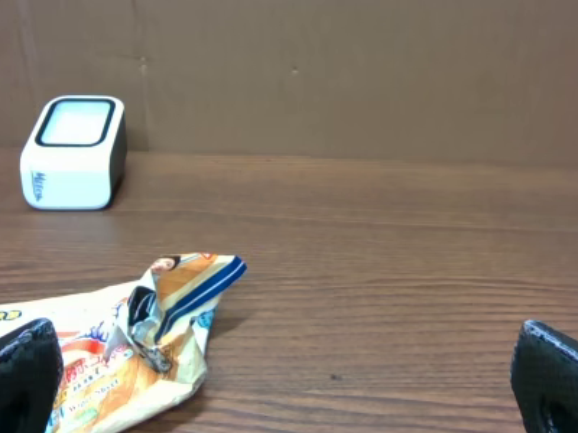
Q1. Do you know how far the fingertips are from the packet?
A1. 20.8 cm

